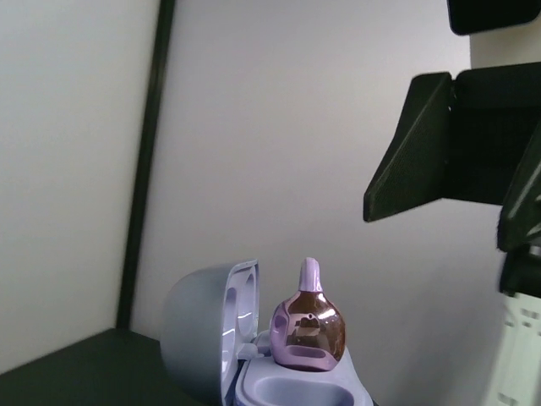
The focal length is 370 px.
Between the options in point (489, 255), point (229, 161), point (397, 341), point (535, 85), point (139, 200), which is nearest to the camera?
point (535, 85)

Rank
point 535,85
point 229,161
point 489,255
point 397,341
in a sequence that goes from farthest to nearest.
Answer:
1. point 229,161
2. point 397,341
3. point 489,255
4. point 535,85

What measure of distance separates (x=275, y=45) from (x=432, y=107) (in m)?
0.668

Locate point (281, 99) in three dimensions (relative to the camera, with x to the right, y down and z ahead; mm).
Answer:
(23, -216, 770)

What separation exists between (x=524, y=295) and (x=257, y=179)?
525mm

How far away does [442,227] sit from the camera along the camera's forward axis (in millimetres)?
661

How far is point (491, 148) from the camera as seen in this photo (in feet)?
0.583

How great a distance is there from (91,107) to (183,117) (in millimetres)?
190

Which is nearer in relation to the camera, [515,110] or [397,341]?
[515,110]

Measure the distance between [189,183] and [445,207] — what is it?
54.5 centimetres

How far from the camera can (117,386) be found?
0.670 metres

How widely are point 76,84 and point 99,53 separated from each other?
0.080 m

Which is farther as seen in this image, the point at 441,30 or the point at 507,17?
the point at 441,30

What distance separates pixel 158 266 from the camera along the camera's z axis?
0.888 meters

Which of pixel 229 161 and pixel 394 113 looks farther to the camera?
pixel 229 161

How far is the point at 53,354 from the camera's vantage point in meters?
0.749

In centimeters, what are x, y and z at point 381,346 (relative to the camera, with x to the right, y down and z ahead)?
(21.7, 28.0, 70.0)

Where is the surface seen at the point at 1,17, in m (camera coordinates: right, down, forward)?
(-0.397, -0.274, 0.570)

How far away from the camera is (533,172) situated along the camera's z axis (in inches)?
4.89

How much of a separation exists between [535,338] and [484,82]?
1.216 ft

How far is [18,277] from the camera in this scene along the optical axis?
673mm

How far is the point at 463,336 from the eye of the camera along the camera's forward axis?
2.135ft

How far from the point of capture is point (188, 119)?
85.4 centimetres
